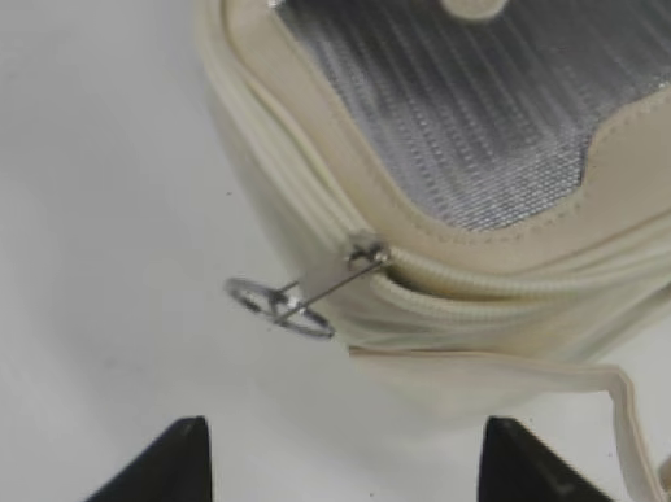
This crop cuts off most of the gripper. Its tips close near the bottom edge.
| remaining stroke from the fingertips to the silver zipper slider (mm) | 36 |
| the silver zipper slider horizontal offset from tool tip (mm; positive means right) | 6 |
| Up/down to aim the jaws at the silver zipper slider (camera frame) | up |
